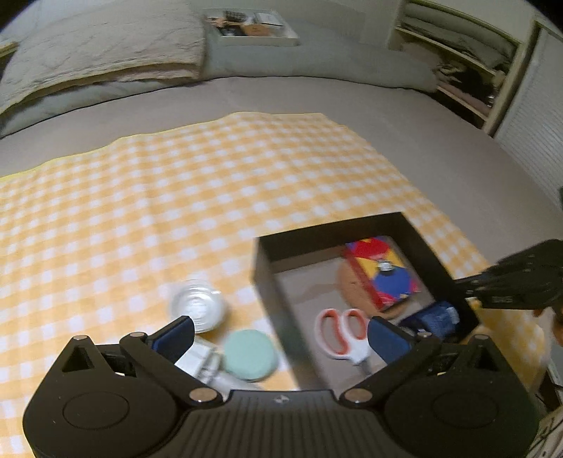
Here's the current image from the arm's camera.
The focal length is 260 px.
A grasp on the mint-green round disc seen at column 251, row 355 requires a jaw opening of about five centimetres.
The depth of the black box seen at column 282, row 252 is twenty-eight centimetres.
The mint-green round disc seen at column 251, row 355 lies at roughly twenty-three centimetres from the camera.
